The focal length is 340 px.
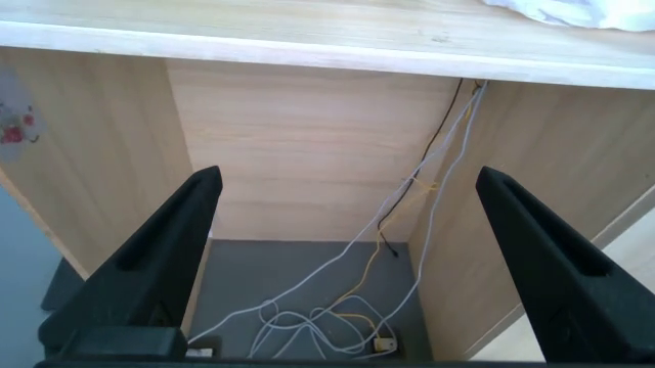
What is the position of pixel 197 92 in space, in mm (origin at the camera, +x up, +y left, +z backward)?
(240, 302, -810)

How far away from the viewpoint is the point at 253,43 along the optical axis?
0.906 ft

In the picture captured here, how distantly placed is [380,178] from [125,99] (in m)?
0.700

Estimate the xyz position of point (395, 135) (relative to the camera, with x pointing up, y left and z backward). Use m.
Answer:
(0.157, -0.200, -0.928)

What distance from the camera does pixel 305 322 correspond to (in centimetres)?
107.6

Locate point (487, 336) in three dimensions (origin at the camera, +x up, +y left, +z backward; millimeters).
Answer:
(-336, -384, -782)

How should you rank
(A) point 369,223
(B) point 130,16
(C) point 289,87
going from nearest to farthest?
1. (B) point 130,16
2. (C) point 289,87
3. (A) point 369,223

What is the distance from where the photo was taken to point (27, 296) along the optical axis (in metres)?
1.010

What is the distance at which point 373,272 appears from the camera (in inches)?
47.00

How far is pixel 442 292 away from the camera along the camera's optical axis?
996 millimetres

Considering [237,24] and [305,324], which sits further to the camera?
[305,324]

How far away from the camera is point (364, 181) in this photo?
1.053 metres

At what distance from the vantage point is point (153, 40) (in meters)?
0.274

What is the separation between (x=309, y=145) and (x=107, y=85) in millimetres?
501

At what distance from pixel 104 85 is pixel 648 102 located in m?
0.800

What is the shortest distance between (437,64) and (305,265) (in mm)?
986

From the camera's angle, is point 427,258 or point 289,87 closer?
point 289,87

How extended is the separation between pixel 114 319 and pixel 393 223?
3.835ft

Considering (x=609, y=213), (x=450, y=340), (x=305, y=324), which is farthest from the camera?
(x=305, y=324)

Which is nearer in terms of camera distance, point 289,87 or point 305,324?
point 289,87

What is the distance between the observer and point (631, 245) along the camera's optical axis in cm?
51.8

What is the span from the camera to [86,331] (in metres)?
0.067

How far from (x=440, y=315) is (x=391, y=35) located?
0.926 m
